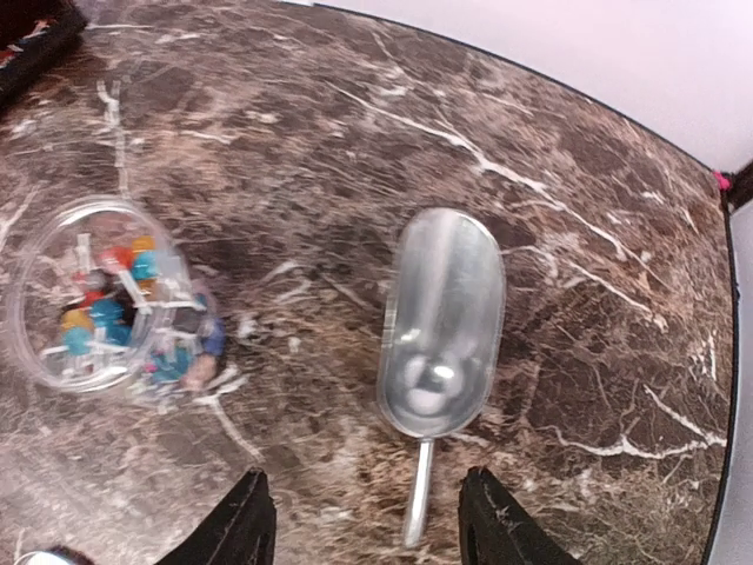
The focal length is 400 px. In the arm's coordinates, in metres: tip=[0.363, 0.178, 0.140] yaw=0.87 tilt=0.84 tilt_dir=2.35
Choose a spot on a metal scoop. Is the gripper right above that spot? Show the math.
Metal scoop: pixel (442, 320)
Where the gripper would land: (344, 462)
Offset right in the image ≈ 0.046 m
Offset up in the image ≈ 0.071 m
Image right, in the arm's axes = (cos(yaw), sin(yaw)) = (cos(0.87), sin(0.87)) = (0.645, 0.764)
Image up, in the arm's axes = (-sin(yaw), cos(yaw)) = (-0.764, 0.645)
Move = offset right × image right + offset up × image up = 0.046 × (0.645, 0.764) + 0.071 × (-0.764, 0.645) = (-0.025, 0.081) m
Target = tip + move = (0.363, 0.178) + (-0.025, 0.081) = (0.338, 0.259) m
Distance to move = √((-0.025)² + 0.081²) = 0.085 m
Lined up (within 0.02 m)? 0.085 ≥ 0.02, so no
